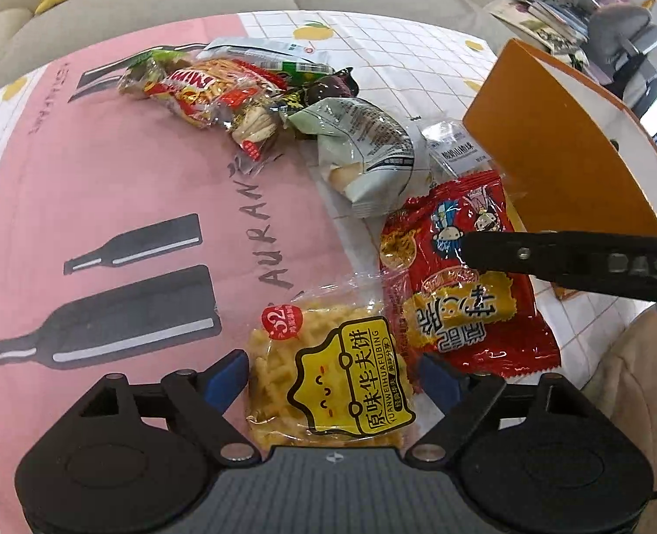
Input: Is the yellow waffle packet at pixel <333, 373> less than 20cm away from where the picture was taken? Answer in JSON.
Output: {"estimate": true}
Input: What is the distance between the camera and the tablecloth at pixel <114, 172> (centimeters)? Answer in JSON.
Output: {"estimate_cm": 19.8}
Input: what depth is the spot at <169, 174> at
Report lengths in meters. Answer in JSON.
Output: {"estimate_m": 0.205}
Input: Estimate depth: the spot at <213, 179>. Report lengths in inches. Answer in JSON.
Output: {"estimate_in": 8.2}
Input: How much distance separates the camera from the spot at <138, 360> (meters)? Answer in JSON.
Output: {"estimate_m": 0.148}
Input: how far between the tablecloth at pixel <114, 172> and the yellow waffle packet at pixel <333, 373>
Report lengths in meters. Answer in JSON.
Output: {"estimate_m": 0.211}
